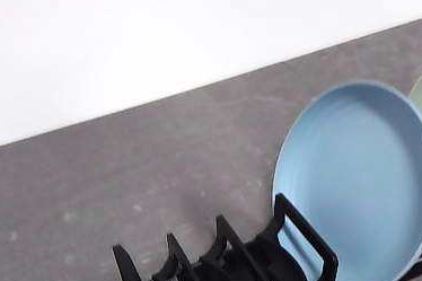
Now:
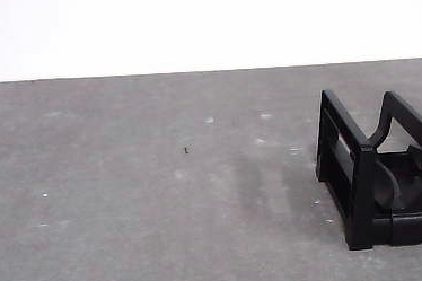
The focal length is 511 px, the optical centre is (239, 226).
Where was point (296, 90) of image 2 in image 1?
[93, 166]
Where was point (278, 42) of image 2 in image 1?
[61, 103]
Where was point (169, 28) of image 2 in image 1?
out of view
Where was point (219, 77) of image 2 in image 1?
[10, 158]
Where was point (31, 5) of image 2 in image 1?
out of view
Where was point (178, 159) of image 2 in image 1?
out of view
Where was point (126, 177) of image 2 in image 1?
out of view
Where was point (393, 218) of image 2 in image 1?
out of view
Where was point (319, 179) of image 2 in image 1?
out of view
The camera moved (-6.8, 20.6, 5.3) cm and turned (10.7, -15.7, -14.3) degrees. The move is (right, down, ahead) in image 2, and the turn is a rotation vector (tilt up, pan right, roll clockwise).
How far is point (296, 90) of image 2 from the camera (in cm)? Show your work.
Match in image 1: (93, 166)
Lens distortion: small
With the camera's turn undone = (93, 166) rotated by (-10.7, 15.7, 14.3) degrees = (243, 246)
Parallax in y = 246 - 90 = 156 px
Pixels from centre = 246 - 226 = 20 px
Depth = (focal length · move down - pixels from centre · move ahead) / parallax = (511 · 20.6 - 20 · 5.3) / 156 = (10526.6 - 106) / 156 = 10420.6 / 156 = 66.8 cm
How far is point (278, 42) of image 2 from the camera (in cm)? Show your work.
Match in image 1: (61, 103)
Lens distortion: small
With the camera's turn undone = (61, 103) rotated by (-10.7, 15.7, 14.3) degrees = (231, 184)
Parallax in y = 184 - 42 = 142 px
Pixels from centre = 184 - 226 = -42 px
Depth = (focal length · move down - pixels from centre · move ahead) / parallax = (511 · 20.6 - (-42) · 5.3) / 142 = (10526.6 - (-222.6)) / 142 = 10749.2 / 142 = 75.7 cm
